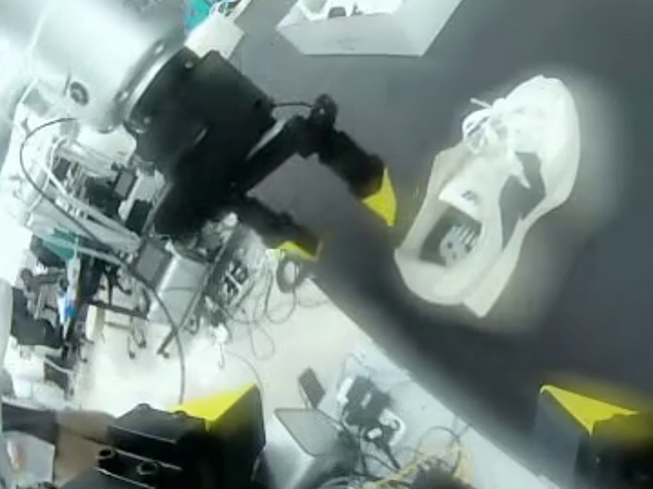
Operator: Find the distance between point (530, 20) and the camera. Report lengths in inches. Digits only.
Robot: 17.5
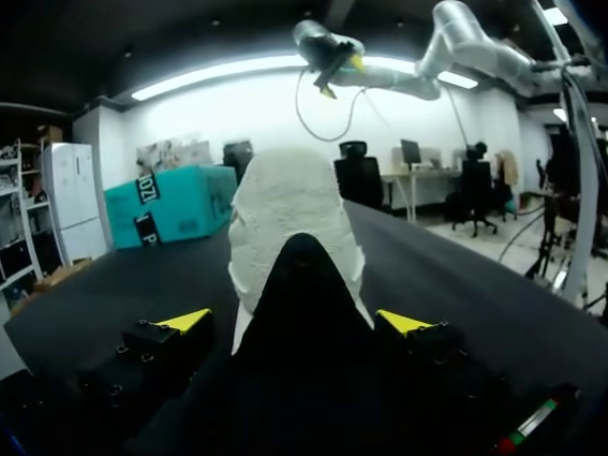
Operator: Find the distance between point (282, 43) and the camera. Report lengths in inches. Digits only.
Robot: 88.5
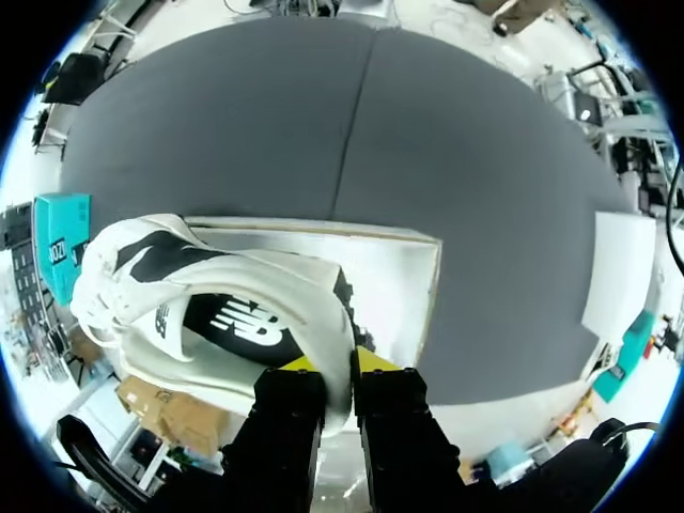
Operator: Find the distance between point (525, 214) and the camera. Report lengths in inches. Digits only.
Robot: 11.2
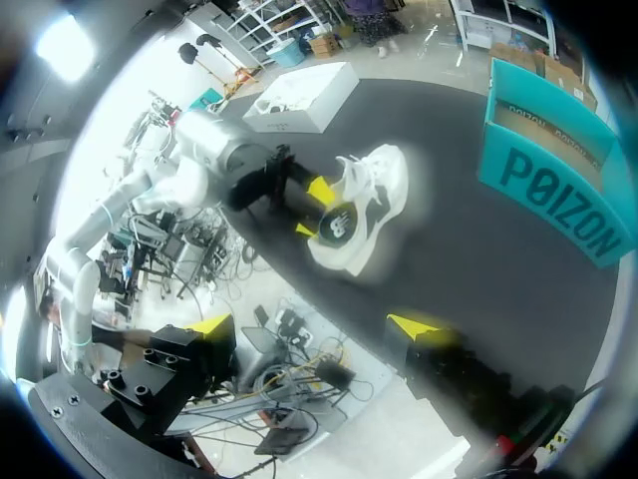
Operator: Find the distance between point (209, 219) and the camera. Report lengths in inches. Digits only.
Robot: 82.1
